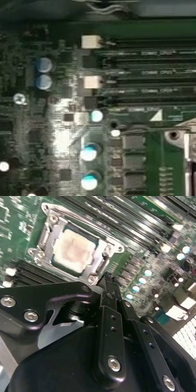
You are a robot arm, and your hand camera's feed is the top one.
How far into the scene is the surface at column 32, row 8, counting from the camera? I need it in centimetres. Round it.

Somewhere near 20 cm.

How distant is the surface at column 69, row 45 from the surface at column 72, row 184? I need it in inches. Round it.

Somewhere around 3 in.

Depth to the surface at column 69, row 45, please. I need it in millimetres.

Maybe 223 mm.

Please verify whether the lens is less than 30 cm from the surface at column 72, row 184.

Yes

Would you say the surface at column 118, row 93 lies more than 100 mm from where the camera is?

Yes

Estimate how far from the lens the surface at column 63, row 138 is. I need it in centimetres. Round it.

Roughly 22 cm.

